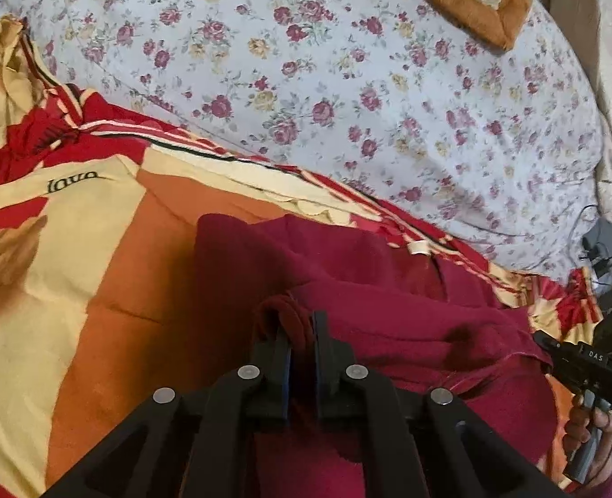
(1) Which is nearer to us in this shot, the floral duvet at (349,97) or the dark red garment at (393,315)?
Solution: the dark red garment
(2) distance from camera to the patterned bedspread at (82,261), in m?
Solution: 0.129 m
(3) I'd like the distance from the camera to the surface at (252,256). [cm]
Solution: 15.5 cm
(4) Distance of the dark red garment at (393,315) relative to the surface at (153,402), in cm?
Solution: 15.2 cm
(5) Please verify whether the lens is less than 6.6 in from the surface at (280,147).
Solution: nope
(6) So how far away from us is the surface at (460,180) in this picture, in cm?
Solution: 32.5 cm
